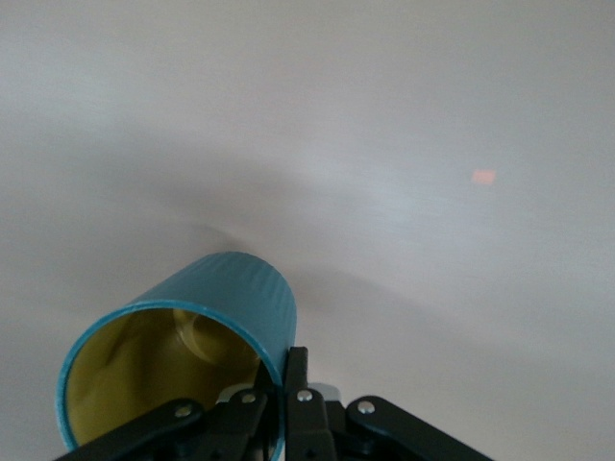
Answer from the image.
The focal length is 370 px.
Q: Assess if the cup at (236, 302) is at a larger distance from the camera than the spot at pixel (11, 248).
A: No.
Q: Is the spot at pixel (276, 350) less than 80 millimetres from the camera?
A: No.
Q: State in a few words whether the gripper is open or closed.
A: Closed on the cup's wall
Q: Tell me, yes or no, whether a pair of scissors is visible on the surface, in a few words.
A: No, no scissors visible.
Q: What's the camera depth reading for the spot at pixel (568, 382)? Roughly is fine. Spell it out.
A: Three hundred four millimetres.
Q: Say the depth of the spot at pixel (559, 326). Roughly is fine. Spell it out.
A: Two hundred ninety-eight millimetres.
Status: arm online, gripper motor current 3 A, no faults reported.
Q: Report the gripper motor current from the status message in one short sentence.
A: The gripper motor current is 3 A.
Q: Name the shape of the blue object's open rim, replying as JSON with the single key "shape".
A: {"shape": "round"}
